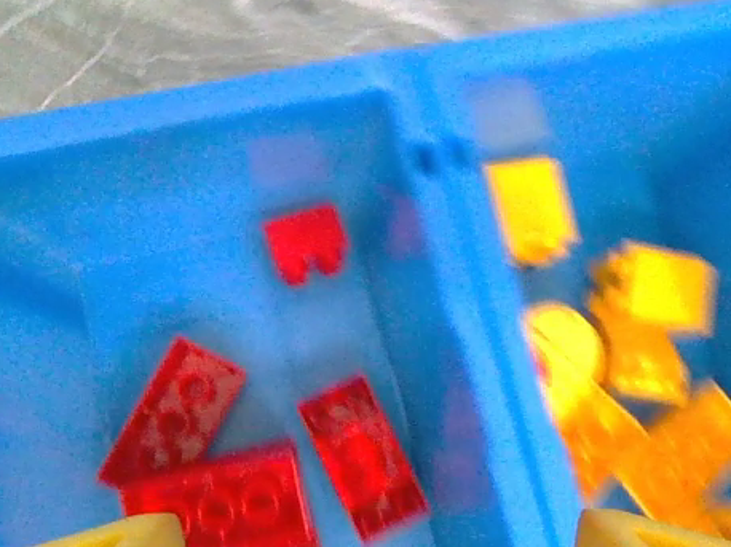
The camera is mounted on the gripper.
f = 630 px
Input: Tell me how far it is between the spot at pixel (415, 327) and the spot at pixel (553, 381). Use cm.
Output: Looks like 7.4 centimeters.
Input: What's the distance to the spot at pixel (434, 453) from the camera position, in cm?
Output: About 23.5 centimeters from the camera.
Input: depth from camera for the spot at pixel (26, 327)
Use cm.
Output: The camera is 21.4 centimeters from the spot at pixel (26, 327).
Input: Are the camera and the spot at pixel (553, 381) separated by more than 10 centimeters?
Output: yes
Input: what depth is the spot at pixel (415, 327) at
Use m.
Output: Close to 0.222 meters.
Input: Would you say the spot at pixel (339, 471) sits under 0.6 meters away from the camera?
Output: yes
